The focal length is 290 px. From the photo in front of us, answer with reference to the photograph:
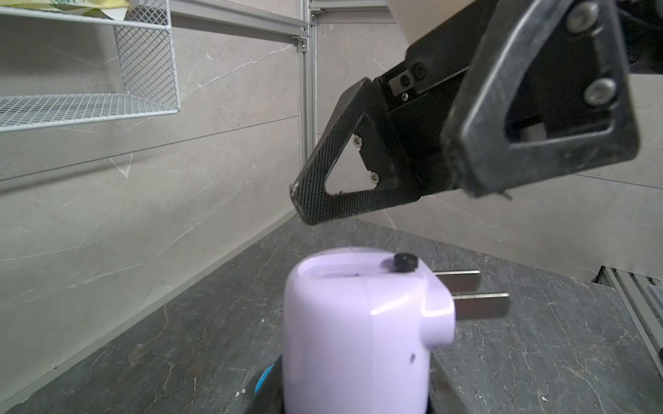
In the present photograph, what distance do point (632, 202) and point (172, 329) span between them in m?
0.85

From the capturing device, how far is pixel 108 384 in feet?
1.25

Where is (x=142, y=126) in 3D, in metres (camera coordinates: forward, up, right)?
(0.462, 0.112, -0.278)

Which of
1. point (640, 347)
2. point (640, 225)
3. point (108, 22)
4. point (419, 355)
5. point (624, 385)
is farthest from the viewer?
point (640, 225)

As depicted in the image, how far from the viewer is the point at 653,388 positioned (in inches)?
13.86

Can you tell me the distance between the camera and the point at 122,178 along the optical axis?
17.85 inches

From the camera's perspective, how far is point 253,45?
2.010 feet

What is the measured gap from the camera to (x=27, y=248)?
38.1cm

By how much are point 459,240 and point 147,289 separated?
666mm

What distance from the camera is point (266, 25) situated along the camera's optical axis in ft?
1.97

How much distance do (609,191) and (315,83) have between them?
693mm

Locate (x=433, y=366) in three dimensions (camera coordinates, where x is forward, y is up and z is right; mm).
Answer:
(87, -45, 31)

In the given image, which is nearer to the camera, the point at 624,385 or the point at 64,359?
the point at 624,385

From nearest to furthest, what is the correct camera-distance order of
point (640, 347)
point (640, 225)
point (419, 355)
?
point (419, 355)
point (640, 347)
point (640, 225)

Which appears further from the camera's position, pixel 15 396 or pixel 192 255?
pixel 192 255

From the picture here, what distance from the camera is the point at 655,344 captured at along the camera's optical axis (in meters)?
0.41

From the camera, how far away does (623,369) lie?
0.38 meters

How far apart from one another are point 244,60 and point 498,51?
61.6 cm

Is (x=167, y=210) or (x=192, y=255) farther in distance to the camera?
(x=192, y=255)

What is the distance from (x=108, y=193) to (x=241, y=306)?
24.3 cm

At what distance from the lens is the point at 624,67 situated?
0.08m

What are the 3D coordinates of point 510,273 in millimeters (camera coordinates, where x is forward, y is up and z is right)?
(565, -127, 365)

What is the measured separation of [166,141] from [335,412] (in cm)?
52.5
